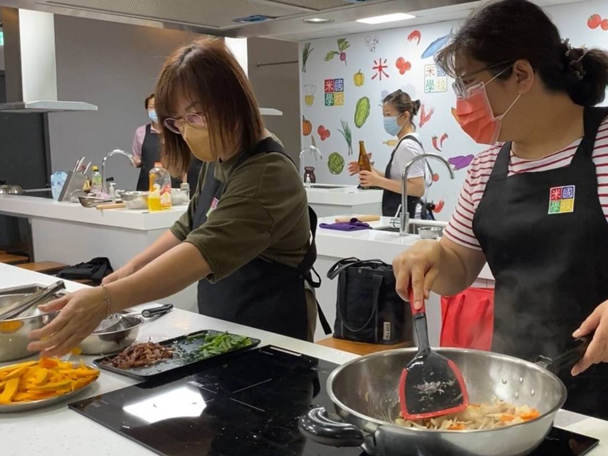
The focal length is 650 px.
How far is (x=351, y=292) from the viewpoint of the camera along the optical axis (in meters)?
3.06

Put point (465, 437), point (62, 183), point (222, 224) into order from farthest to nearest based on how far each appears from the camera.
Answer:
point (62, 183) > point (222, 224) > point (465, 437)

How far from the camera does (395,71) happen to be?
6.98 meters

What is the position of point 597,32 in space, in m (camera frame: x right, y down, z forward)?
(2.49, -1.66, 5.50)

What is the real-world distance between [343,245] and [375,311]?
0.53 meters

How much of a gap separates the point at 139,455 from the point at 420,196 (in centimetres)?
340

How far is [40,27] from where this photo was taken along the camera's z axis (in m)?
4.20

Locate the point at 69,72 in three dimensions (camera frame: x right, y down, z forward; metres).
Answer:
(-2.55, -1.69, 7.19)

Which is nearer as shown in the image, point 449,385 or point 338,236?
point 449,385

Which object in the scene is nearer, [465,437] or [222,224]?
[465,437]

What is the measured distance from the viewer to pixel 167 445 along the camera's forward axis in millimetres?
1131

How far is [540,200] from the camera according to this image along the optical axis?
4.84 ft

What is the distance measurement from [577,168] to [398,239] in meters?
1.89

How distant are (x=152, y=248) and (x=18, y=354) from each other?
0.58 meters

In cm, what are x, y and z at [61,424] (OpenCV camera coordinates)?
(-46, 37, 125)

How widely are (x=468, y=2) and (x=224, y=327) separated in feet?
3.76

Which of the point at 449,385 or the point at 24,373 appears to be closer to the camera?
the point at 449,385

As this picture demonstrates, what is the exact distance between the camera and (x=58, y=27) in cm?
699

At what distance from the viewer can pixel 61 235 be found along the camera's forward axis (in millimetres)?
4522

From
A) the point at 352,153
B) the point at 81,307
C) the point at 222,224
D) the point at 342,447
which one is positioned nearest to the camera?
the point at 342,447

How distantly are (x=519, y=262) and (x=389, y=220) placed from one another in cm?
255

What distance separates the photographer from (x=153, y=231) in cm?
390

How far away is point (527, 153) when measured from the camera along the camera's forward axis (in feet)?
5.02
